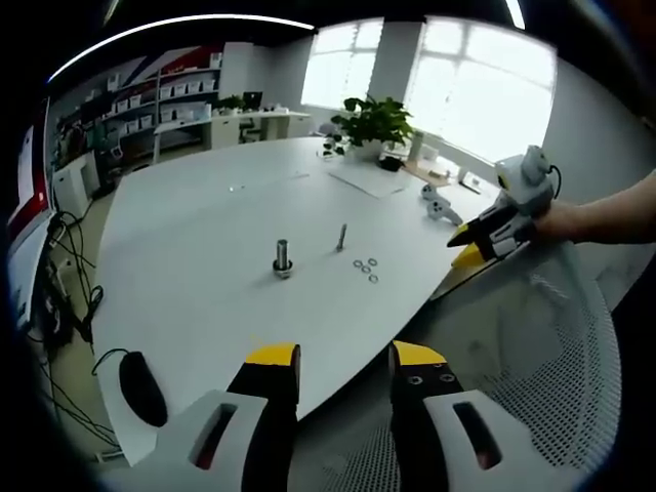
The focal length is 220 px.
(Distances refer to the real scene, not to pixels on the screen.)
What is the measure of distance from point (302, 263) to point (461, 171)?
1.411 m

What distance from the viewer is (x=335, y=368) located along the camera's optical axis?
0.259 m

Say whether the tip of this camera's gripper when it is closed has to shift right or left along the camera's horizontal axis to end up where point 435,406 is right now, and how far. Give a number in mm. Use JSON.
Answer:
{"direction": "right", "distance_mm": 32}

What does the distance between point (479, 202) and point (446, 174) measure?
0.968 feet

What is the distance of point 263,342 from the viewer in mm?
267

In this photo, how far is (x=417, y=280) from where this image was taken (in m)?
0.419

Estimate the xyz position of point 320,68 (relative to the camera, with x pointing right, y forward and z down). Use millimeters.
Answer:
(-399, 3000, -3417)

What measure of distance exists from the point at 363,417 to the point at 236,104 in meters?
3.650

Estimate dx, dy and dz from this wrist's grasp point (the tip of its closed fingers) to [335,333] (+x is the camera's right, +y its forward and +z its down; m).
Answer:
(-0.006, 0.177, 0.071)

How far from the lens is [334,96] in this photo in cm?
309.8

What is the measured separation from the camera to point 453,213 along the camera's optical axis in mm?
636

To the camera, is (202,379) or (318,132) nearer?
(202,379)

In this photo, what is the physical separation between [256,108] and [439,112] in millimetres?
2885

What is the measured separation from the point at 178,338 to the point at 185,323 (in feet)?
0.094

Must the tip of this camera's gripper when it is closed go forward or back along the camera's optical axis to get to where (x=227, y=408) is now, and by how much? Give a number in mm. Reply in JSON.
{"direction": "back", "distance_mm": 75}

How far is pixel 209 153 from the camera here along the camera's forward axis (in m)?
0.863

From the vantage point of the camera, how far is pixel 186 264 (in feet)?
1.103

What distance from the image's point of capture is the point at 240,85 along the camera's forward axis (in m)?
3.564

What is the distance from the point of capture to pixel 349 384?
254mm

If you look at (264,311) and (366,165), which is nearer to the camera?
(264,311)

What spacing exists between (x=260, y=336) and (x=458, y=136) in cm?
279.5

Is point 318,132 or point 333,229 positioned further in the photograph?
point 318,132

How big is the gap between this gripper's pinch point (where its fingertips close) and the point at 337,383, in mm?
169

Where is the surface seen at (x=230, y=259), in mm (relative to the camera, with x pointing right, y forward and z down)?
(-210, 372, 18)

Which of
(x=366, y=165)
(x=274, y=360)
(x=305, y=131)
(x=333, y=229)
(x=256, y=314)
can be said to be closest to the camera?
(x=274, y=360)

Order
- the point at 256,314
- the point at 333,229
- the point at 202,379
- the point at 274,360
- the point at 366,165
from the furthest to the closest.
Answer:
the point at 366,165, the point at 333,229, the point at 256,314, the point at 202,379, the point at 274,360

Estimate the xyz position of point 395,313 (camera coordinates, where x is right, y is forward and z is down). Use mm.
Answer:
(90, 347, 106)
